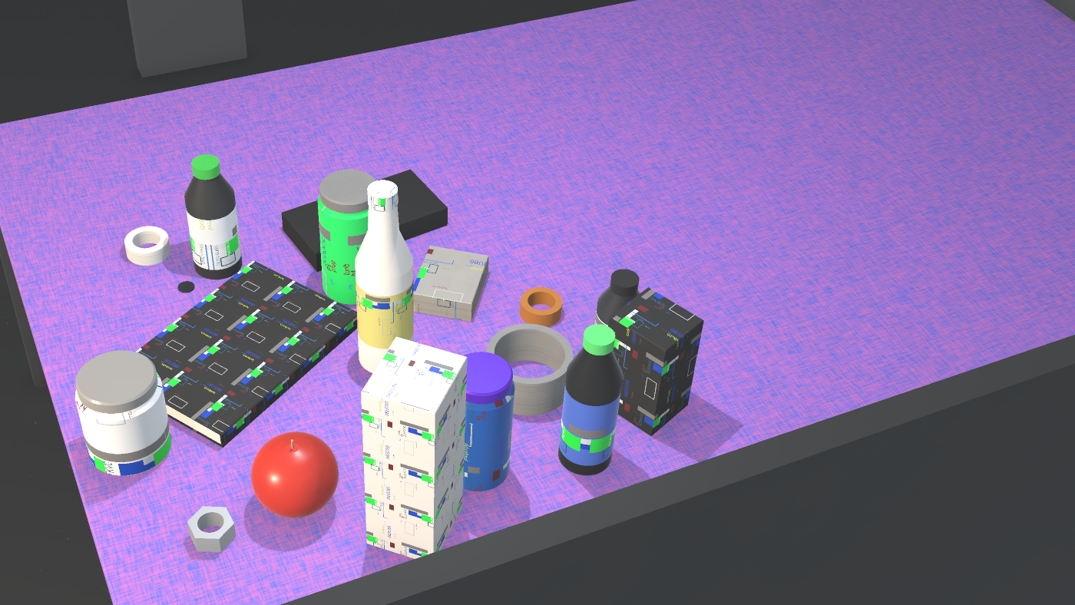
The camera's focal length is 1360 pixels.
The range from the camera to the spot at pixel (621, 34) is 2.05 m.
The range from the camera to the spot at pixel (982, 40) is 2.10 m.
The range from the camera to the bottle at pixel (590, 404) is 1.32 m.
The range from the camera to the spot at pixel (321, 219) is 1.49 m.
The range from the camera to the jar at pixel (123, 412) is 1.30 m.
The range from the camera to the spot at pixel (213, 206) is 1.51 m.
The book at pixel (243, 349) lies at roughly 1.47 m from the camera.
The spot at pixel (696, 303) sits 1.60 m from the camera.
